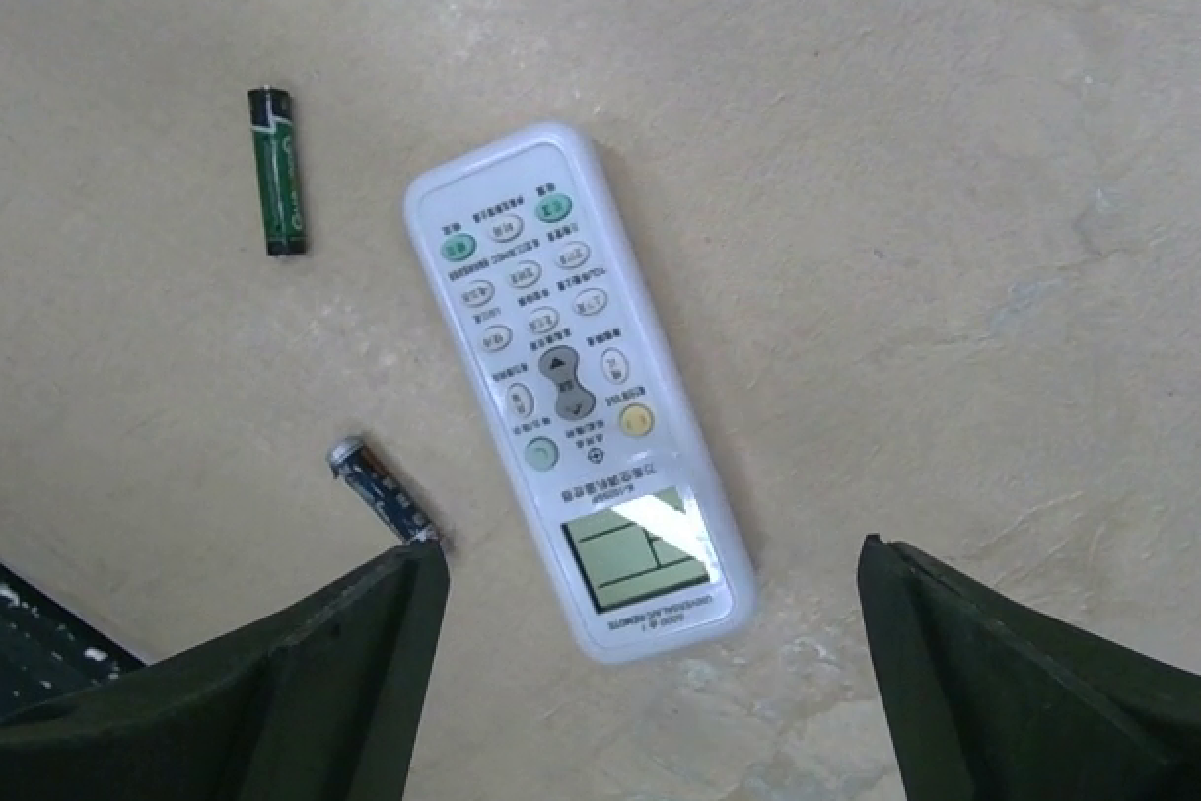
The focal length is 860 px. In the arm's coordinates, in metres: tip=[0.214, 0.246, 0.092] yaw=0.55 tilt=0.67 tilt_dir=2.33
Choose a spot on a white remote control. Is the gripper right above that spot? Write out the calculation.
White remote control: pixel (515, 229)
Where the gripper would land: (694, 454)
Offset right in the image ≈ -0.042 m
Offset up in the image ≈ 0.053 m
Image right, in the arm's axes = (cos(yaw), sin(yaw)) = (cos(0.55), sin(0.55)) = (0.853, 0.523)
Image up, in the arm's axes = (-sin(yaw), cos(yaw)) = (-0.523, 0.853)
Move = offset right × image right + offset up × image up = -0.042 × (0.853, 0.523) + 0.053 × (-0.523, 0.853) = (-0.064, 0.023) m
Target = tip + move = (0.214, 0.246) + (-0.064, 0.023) = (0.150, 0.269) m
Distance to move = √((-0.064)² + 0.023²) = 0.068 m
Lined up (within 0.02 m)? 0.068 ≥ 0.02, so no
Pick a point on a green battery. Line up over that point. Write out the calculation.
Green battery: pixel (273, 101)
Where the gripper would land: (694, 454)
Offset right in the image ≈ -0.111 m
Offset up in the image ≈ 0.085 m
Image right, in the arm's axes = (cos(yaw), sin(yaw)) = (cos(0.55), sin(0.55)) = (0.853, 0.523)
Image up, in the arm's axes = (-sin(yaw), cos(yaw)) = (-0.523, 0.853)
Move = offset right × image right + offset up × image up = -0.111 × (0.853, 0.523) + 0.085 × (-0.523, 0.853) = (-0.139, 0.014) m
Target = tip + move = (0.214, 0.246) + (-0.139, 0.014) = (0.075, 0.260) m
Distance to move = √((-0.139)² + 0.014²) = 0.140 m
Lined up to begin with (within 0.02 m)? 0.140 ≥ 0.02, so no
